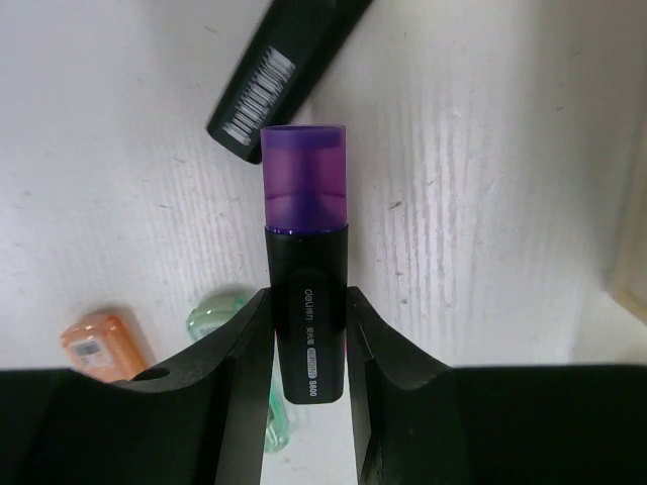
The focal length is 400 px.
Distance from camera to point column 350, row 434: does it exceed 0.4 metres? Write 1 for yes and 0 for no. 0
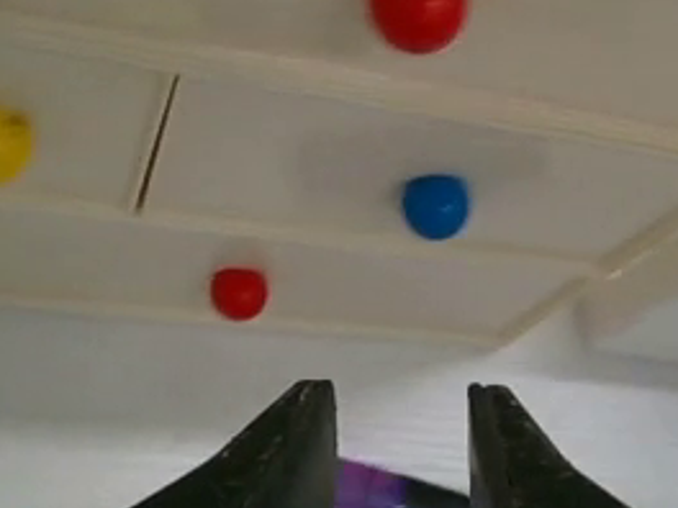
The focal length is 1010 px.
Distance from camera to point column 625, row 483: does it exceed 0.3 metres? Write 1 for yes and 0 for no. 1
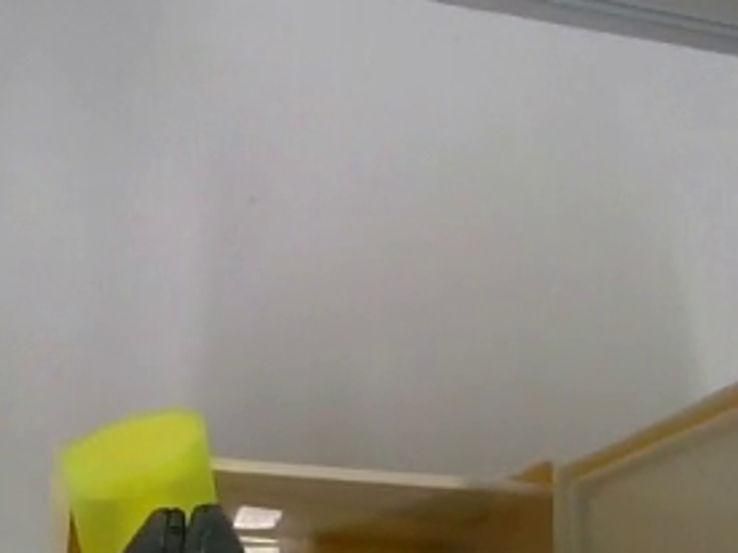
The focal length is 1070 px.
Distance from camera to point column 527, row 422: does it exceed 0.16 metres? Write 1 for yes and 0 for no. 1
